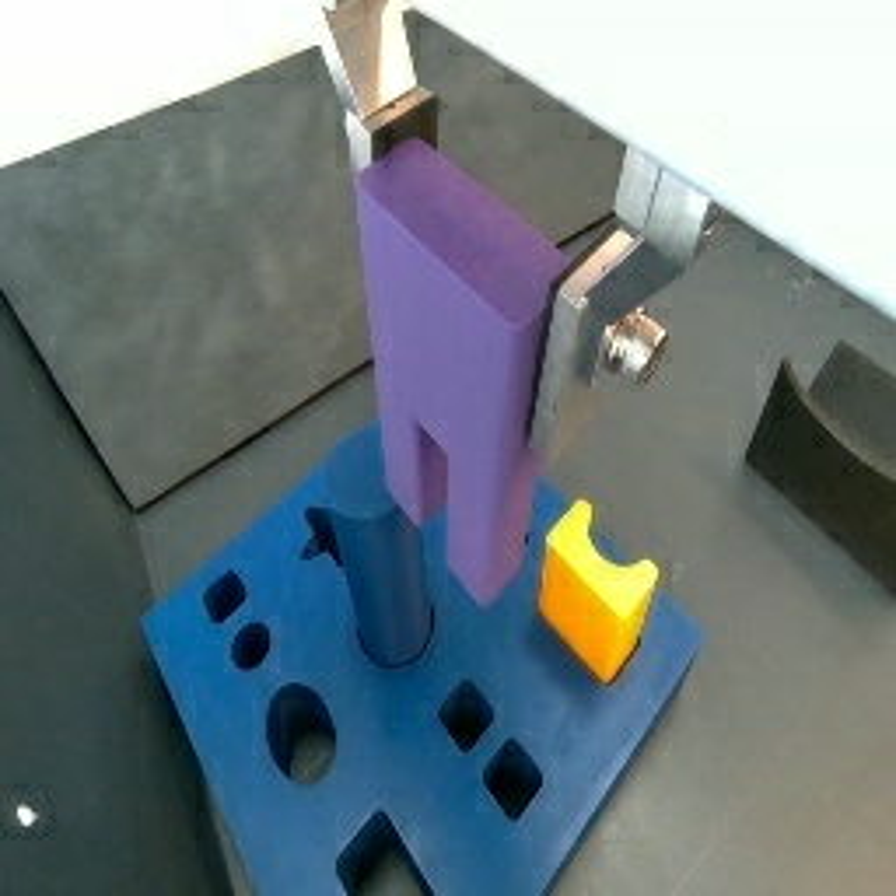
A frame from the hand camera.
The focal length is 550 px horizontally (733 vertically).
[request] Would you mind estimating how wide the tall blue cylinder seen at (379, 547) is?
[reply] 38 mm
